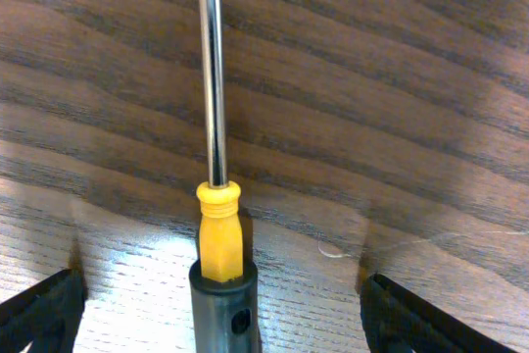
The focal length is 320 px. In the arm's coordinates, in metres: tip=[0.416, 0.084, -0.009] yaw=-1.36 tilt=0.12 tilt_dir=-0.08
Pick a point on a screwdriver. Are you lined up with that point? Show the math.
Screwdriver: at (223, 275)
Where the gripper would land: (221, 289)
Error right in the picture ≈ 0.000 m
Error up in the picture ≈ 0.013 m
Picture right, in the arm's axes = (cos(yaw), sin(yaw)) = (cos(-1.36), sin(-1.36)) = (0.209, -0.978)
Picture up, in the arm's axes = (-sin(yaw), cos(yaw)) = (0.978, 0.209)
Move = error right · picture right + error up · picture up = 0.000 · (0.209, -0.978) + 0.013 · (0.978, 0.209) = (0.013, 0.003) m
New position = tip + move = (0.416, 0.084) + (0.013, 0.003) = (0.429, 0.087) m
Length of the move = √(0.013² + 0.003²) = 0.013 m
Lined up (within 0.02 m)? 0.013 < 0.02, so yes
